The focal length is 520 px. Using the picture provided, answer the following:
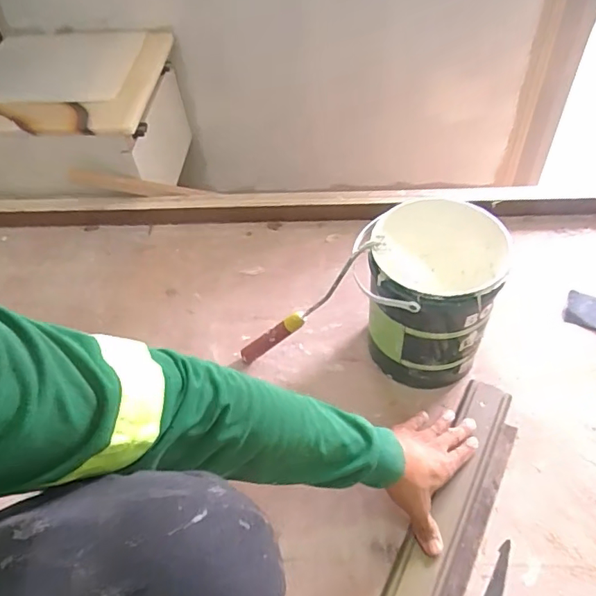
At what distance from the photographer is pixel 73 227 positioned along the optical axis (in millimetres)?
1016

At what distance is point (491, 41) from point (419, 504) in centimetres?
92.8

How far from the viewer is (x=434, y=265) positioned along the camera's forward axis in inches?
28.74

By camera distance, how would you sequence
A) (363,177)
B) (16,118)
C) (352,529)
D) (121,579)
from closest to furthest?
(121,579), (352,529), (16,118), (363,177)

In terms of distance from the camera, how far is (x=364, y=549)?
60.4 centimetres

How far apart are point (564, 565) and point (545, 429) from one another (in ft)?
0.549

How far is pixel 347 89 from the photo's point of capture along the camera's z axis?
3.852 ft

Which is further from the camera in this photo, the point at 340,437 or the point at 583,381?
the point at 583,381

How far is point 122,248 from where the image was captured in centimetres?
97.8

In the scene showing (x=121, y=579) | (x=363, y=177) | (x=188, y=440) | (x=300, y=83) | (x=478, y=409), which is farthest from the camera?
(x=363, y=177)

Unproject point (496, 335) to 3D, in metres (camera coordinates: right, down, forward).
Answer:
(0.292, 0.055, 0.755)

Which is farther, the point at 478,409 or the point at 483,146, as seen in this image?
the point at 483,146

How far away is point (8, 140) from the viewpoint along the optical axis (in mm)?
937

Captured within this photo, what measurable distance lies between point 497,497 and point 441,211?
36.0 centimetres

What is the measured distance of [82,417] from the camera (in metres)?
0.302

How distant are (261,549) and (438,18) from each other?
1030 mm

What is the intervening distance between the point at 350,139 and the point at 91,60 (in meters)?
0.602

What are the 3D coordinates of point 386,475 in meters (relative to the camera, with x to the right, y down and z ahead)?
(0.089, 0.178, 0.516)

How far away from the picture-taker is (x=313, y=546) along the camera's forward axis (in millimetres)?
607

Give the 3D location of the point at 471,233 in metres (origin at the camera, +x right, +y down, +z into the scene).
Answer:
(0.221, -0.082, 0.658)

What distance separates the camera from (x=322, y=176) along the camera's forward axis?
4.581ft

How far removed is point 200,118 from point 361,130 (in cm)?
40.1

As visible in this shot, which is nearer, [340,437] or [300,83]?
[340,437]
